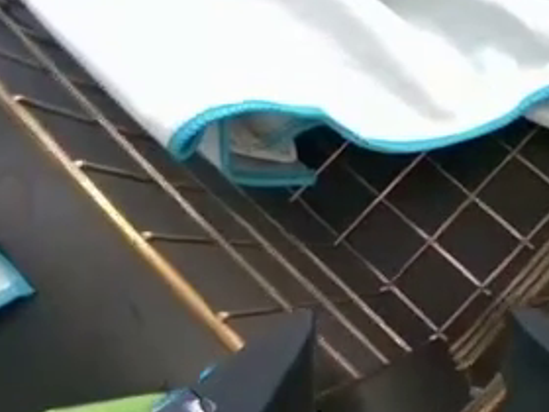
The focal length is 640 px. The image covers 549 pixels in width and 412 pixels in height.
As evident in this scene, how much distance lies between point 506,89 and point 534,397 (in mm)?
178

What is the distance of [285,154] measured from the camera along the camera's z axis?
0.901 feet

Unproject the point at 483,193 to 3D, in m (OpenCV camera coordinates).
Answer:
(0.092, -0.006, 0.271)

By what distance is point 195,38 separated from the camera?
0.790 feet

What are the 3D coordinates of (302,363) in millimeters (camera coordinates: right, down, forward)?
(4, 21, 84)

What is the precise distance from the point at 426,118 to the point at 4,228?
21.1 cm

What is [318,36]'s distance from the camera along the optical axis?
249mm

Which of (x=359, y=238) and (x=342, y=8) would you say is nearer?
(x=342, y=8)

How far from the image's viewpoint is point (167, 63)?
0.223 metres

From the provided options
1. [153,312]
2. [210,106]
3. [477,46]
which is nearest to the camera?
[210,106]

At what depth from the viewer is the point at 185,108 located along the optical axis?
21.1 centimetres

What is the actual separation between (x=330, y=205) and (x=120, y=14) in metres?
0.118

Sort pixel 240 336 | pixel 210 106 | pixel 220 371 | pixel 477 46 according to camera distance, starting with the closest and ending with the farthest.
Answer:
1. pixel 220 371
2. pixel 240 336
3. pixel 210 106
4. pixel 477 46

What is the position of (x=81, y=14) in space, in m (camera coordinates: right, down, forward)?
(-0.067, -0.067, 0.239)

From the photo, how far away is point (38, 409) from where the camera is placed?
0.979 feet

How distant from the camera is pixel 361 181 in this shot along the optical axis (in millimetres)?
291

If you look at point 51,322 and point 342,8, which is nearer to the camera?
point 342,8

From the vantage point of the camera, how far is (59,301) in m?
0.308

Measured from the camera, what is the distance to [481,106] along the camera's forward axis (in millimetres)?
239

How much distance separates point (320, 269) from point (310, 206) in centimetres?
3.4

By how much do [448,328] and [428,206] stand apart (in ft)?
0.181

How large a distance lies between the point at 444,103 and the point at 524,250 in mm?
74
